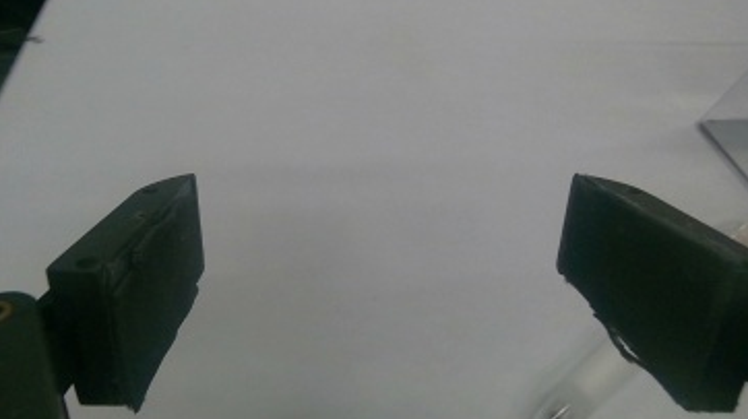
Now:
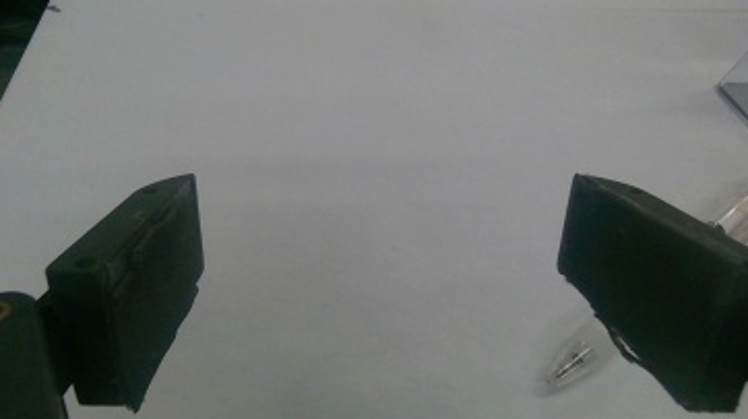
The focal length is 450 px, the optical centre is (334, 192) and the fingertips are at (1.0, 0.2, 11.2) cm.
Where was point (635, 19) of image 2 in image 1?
[620, 51]
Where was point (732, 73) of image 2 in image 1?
[714, 110]
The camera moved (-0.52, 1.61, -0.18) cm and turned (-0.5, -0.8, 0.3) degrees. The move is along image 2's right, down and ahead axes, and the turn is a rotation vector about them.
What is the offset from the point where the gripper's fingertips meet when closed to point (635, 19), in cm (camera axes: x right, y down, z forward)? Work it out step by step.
Match in image 1: (620, 51)
Lens distortion: small
Corrected for the turn = (620, 51) rotated by (0.5, 0.8, -0.3) degrees = (629, 44)
Shift in y = 44 - 19 = 25 px
Pixels from centre = 44 - 192 = -148 px
Depth = (focal length * move down - pixels from centre * move ahead) / shift = (450 * 1.61 - (-148) * (-0.18)) / 25 = (724.5 - 26.64) / 25 = 697.86 / 25 = 27.9 cm
Right of the camera: about 18.8 cm
Down from the camera: about -10.9 cm
From the fingertips = (right, down, depth) - fingertips = (18.8, -10.9, 27.9) - (1.0, 0.2, 11.2) = (17.8, -11.1, 16.7) cm
Is that point where the fingertips would close? no
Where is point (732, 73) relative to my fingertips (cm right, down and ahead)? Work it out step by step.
Match in image 1: (714, 110)
Lens distortion: small
Corrected for the turn = (714, 110) rotated by (0.5, 0.8, -0.3) degrees = (725, 103)
Shift in y = 103 - 73 = 30 px
Pixels from centre = 103 - 192 = -89 px
Depth = (focal length * move down - pixels from centre * move ahead) / shift = (450 * 1.61 - (-89) * (-0.18)) / 30 = (724.5 - 16.02) / 30 = 708.48 / 30 = 23.6 cm
Right of the camera: about 21.1 cm
Down from the camera: about -6.3 cm
From the fingertips = (right, down, depth) - fingertips = (21.1, -6.3, 23.6) - (1.0, 0.2, 11.2) = (20.1, -6.5, 12.4) cm
Is that point where the fingertips would close? no
